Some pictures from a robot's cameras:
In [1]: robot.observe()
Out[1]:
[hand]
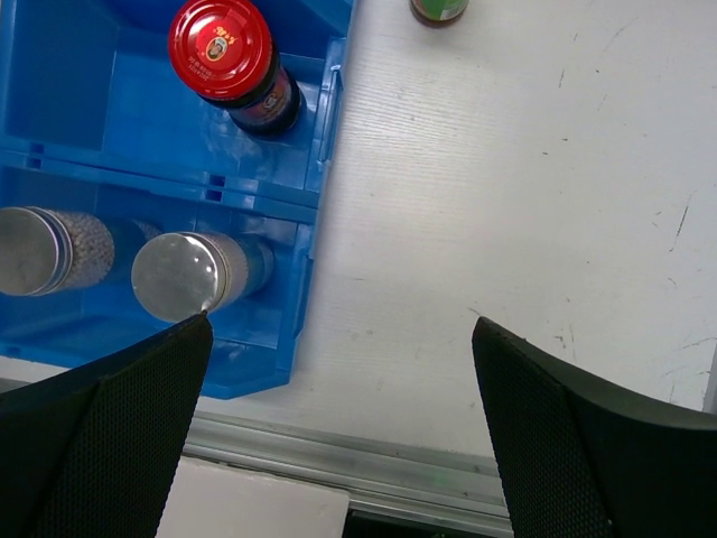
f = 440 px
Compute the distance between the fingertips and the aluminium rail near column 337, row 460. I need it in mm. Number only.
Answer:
336
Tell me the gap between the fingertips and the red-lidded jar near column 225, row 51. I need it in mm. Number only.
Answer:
219
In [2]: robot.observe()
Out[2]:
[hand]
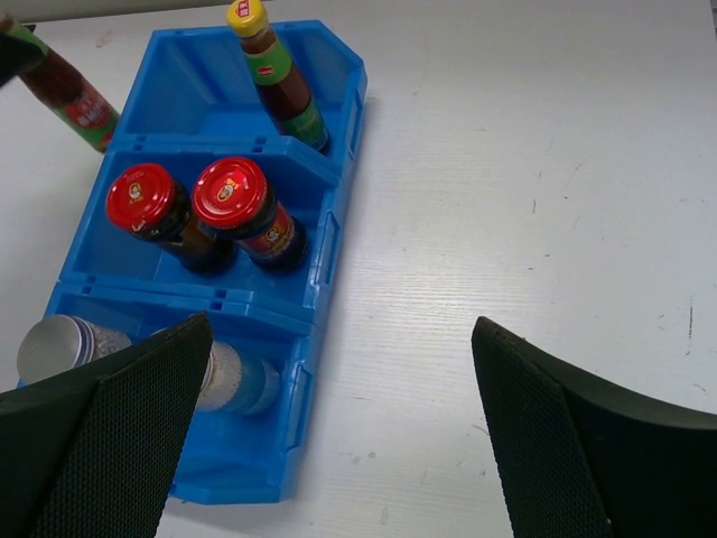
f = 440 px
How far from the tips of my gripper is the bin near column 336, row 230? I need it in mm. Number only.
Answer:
316
